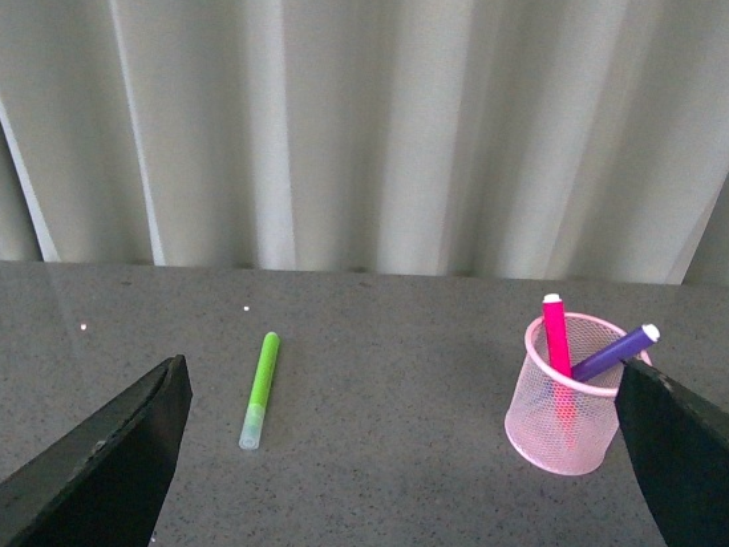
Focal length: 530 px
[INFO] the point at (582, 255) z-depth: 68.7 centimetres.
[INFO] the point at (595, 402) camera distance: 37.5 centimetres.
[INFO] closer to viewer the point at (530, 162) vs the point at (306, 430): The point at (306, 430).
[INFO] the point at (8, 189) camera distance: 60.3 centimetres.
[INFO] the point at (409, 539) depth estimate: 36.6 centimetres.
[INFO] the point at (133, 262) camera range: 70.3 centimetres.
